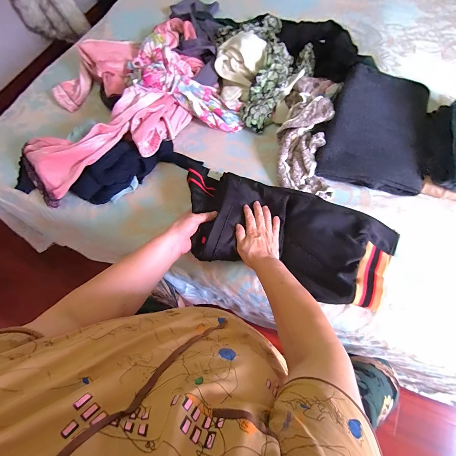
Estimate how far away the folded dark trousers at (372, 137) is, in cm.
62.0
